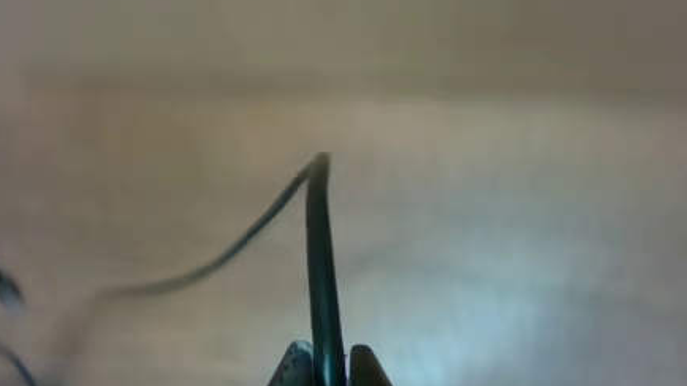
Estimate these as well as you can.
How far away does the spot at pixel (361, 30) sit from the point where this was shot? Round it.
The depth is 42 cm.
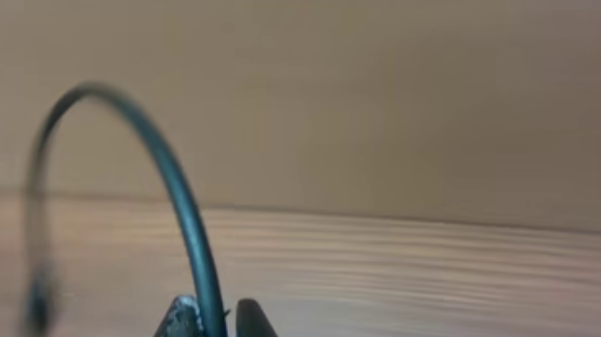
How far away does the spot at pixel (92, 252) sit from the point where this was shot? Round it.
The depth is 50 cm.
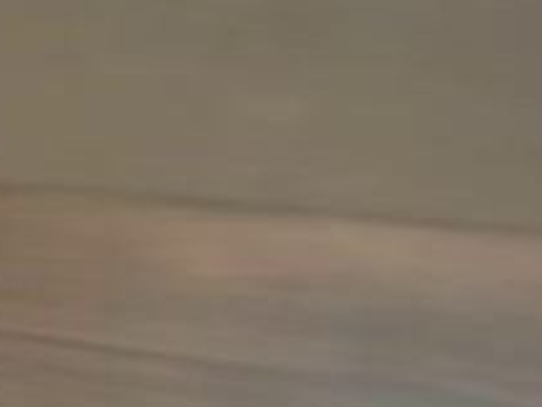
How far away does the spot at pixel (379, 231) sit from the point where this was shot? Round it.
The depth is 70 cm.
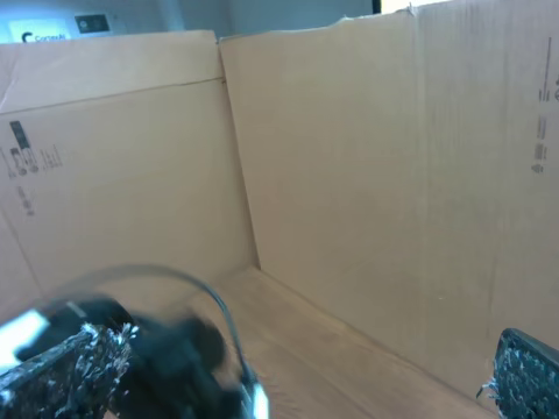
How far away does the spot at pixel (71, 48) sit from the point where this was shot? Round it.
The depth is 96 cm.
